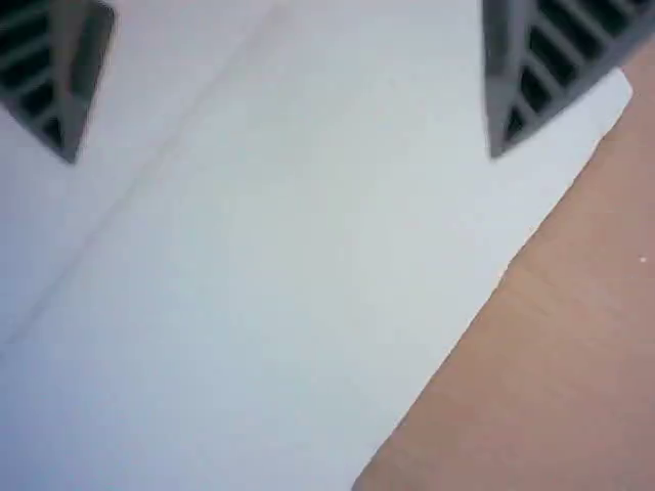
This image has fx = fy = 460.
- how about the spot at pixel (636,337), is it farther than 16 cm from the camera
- Yes
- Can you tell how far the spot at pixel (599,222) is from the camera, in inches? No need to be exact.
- 10 in
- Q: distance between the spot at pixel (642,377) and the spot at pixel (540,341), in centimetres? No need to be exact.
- 5 cm
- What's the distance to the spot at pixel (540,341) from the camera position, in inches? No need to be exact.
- 10 in
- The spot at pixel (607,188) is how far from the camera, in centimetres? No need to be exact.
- 25 cm
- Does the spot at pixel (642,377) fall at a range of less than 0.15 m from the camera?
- No
